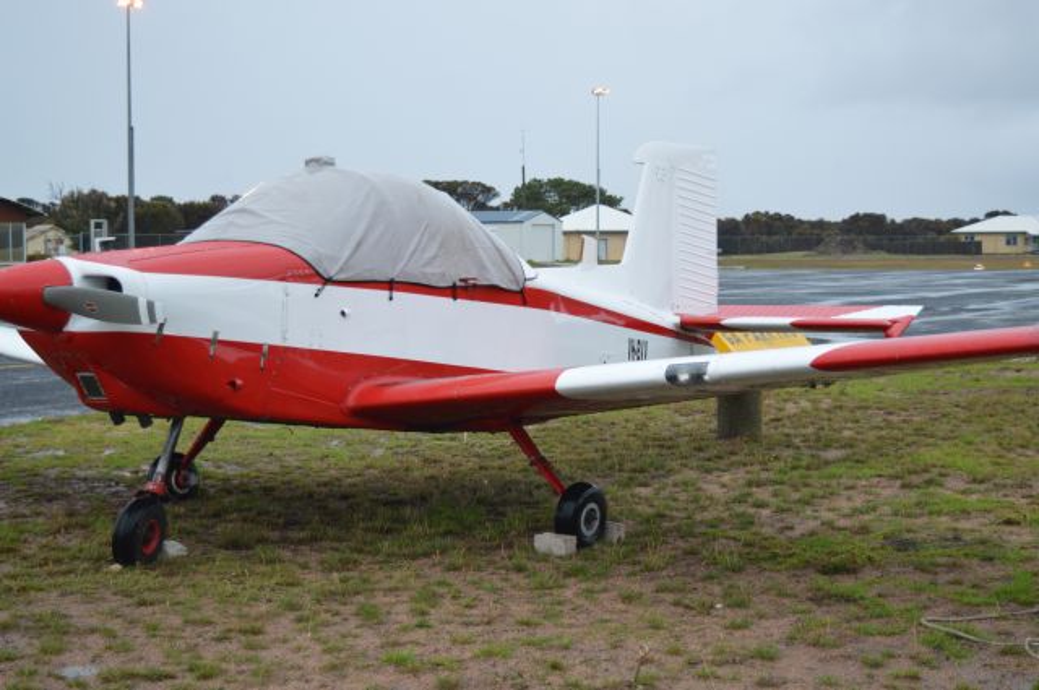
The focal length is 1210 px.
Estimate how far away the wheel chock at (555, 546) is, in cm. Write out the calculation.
Edges: (532, 541), (577, 547)
Physical size ≈ 25.4 cm
Size in the image = √((577 − 532)² + (547 − 541)²) = 45 px
Depth = focal length × physical size / size in the image = 1210 × 25.4 / 45 = 683.0 cm
